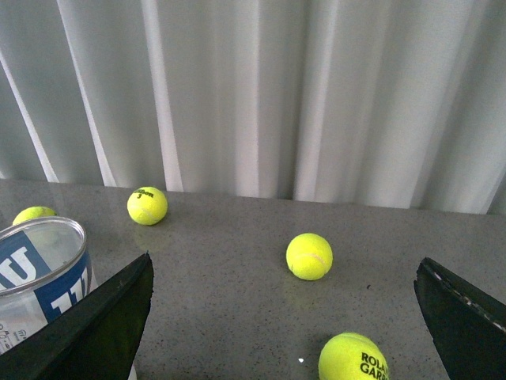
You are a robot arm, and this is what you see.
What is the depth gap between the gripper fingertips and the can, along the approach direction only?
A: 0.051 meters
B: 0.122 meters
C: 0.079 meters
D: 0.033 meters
A: 0.051 meters
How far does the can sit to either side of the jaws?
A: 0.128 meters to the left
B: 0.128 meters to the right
A: 0.128 meters to the left
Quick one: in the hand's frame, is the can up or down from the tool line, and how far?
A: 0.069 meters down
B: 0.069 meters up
A: 0.069 meters down
